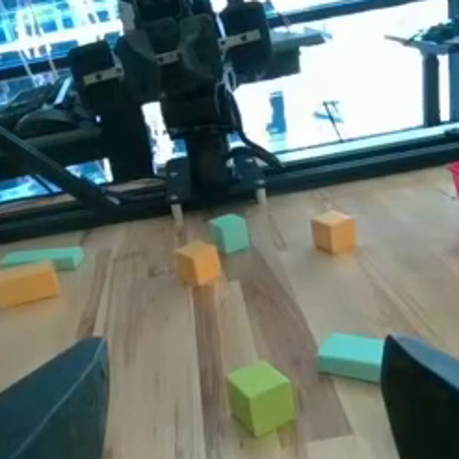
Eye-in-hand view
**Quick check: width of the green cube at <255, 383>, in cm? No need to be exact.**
4 centimetres

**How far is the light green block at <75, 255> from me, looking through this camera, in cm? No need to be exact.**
67 centimetres

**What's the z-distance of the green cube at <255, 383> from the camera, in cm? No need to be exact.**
36 centimetres

